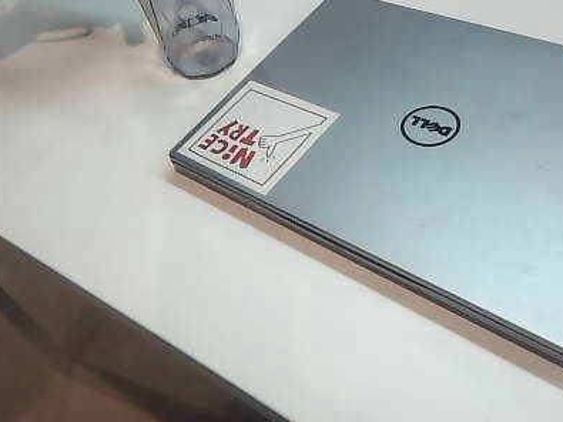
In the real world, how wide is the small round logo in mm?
39
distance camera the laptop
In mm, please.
416
